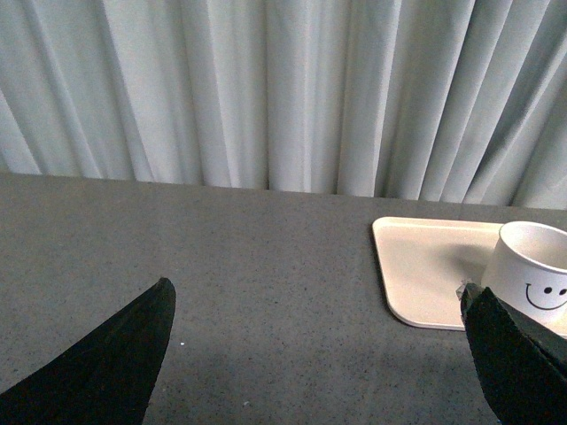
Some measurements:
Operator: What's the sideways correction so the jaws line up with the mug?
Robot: Right: 236 mm.
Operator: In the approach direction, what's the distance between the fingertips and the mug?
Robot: 200 mm.
